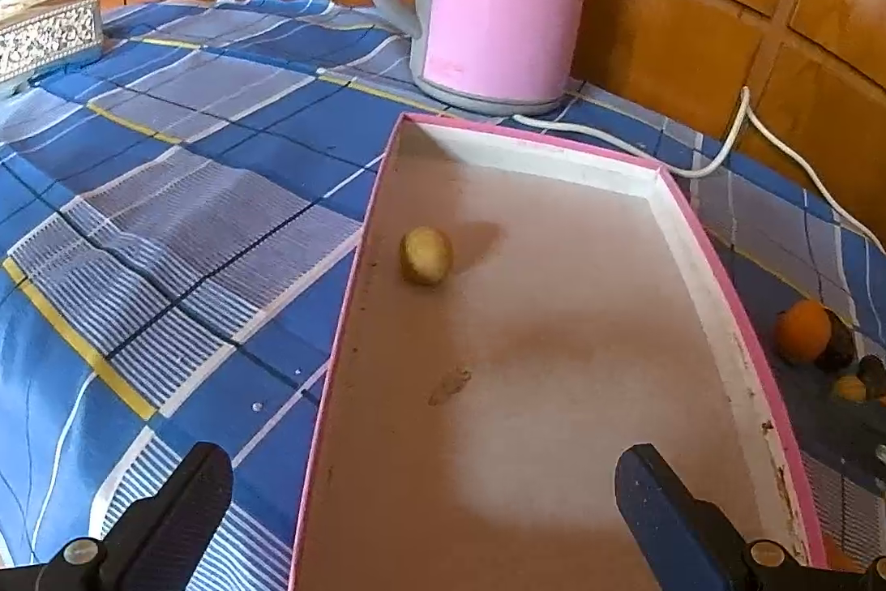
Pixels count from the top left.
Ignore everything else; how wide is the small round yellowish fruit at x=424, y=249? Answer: about 23 millimeters
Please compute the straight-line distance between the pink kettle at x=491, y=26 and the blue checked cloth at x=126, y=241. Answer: about 297 millimeters
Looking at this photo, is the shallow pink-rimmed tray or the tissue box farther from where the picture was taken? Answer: the tissue box
